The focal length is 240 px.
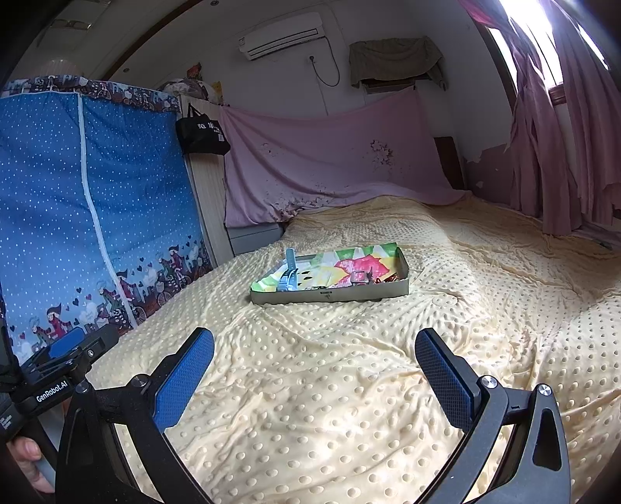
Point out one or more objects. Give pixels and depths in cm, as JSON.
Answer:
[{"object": "shallow grey tray", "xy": [330, 297], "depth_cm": 47.0}, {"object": "light blue watch", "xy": [289, 273], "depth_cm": 51.1}]

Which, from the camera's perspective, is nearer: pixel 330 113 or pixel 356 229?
pixel 356 229

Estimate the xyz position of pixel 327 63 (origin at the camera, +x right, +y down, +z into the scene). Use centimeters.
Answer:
(13.4, -171.2, 152.9)

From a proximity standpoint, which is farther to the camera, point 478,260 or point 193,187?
point 193,187

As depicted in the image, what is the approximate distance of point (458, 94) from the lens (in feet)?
3.854

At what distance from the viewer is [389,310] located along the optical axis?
38.6cm

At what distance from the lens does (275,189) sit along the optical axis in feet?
5.519

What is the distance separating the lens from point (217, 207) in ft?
5.417

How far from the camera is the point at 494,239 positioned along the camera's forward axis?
27.58 inches

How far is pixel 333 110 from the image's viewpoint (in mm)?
1690

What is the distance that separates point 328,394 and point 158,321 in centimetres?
47.7

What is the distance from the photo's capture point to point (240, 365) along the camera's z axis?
32.8cm

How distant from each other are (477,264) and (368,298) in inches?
16.20

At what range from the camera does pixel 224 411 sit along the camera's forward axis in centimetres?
23.6

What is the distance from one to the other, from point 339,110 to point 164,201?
149.9 centimetres

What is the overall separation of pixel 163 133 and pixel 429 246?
1.490m

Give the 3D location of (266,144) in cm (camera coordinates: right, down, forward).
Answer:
(-38.5, -98.0, 179.4)

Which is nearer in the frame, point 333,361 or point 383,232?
point 333,361
